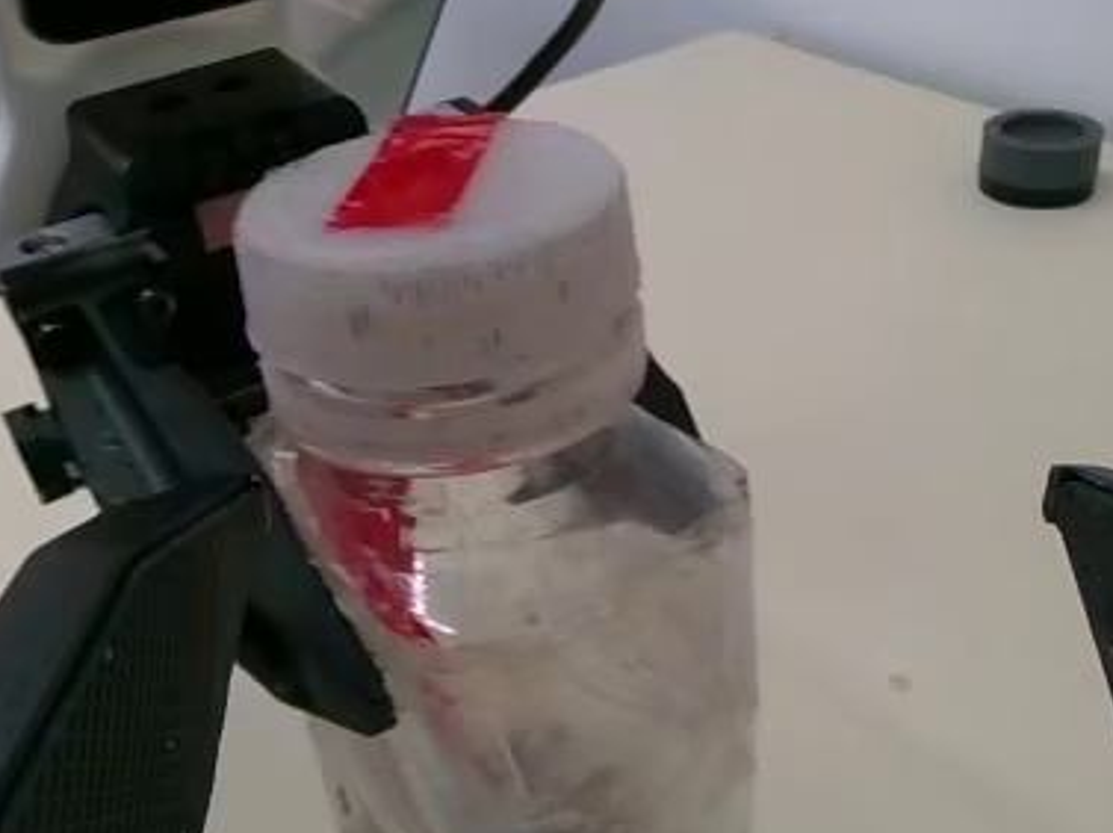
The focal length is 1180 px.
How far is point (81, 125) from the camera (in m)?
0.188
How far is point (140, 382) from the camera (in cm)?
16.0
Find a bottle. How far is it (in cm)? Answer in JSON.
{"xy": [494, 642], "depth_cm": 12.7}
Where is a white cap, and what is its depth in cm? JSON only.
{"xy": [503, 296], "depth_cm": 11.5}
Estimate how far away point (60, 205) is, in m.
0.207
